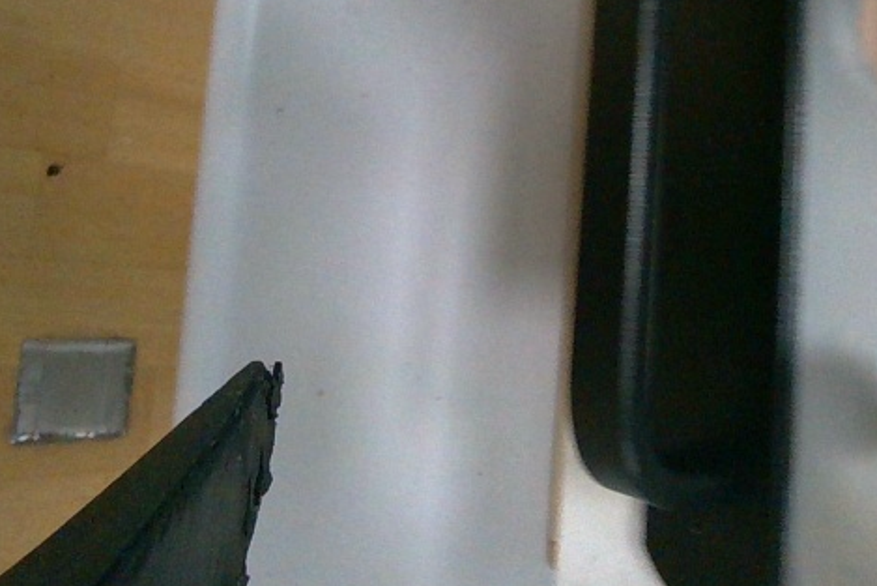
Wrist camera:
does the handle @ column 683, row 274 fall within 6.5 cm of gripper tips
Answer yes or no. Yes
